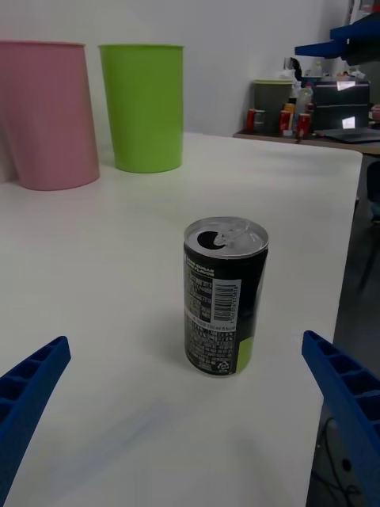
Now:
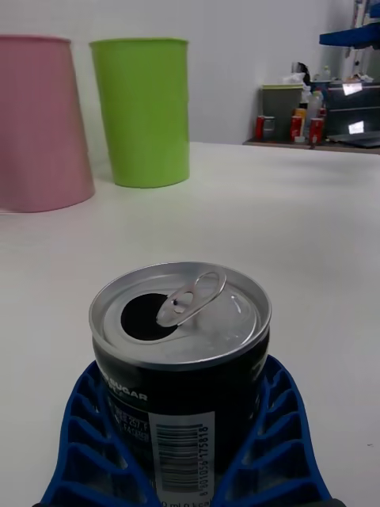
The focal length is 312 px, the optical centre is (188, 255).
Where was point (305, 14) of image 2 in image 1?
[298, 11]
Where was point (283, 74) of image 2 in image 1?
[276, 69]
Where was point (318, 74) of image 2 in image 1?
[310, 70]
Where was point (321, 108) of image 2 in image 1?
[309, 103]
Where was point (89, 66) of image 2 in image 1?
[95, 62]
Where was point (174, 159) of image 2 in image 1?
[169, 149]
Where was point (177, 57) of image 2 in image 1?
[174, 60]
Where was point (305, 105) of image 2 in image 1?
[295, 100]
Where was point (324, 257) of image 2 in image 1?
[285, 229]
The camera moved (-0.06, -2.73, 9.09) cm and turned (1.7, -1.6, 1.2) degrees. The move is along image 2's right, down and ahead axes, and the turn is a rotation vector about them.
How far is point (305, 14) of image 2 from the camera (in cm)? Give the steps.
Same point in image 1: (298, 11)
Lens distortion: small
With the camera's turn undone = (298, 11) rotated by (-1.7, 1.6, -1.2) degrees = (300, 21)
Disparity in y = 21 − 14 = 7 px, too small to triangulate
Estimated depth ≈ 189.4 cm
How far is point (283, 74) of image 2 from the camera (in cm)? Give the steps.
Same point in image 1: (276, 69)
Lens distortion: small
With the camera's turn undone = (276, 69) rotated by (-1.7, 1.6, -1.2) degrees = (280, 78)
Disparity in y = 78 − 74 = 4 px, too small to triangulate
Estimated depth ≈ 179.4 cm
